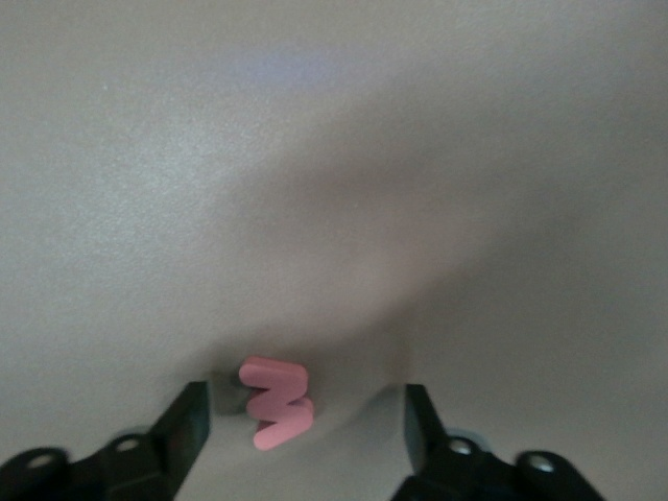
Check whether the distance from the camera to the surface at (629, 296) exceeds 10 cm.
yes
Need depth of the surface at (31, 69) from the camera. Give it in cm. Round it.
14 cm
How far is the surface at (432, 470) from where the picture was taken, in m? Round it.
0.10 m
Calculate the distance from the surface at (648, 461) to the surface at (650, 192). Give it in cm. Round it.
11 cm
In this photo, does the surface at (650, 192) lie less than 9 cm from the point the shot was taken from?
no
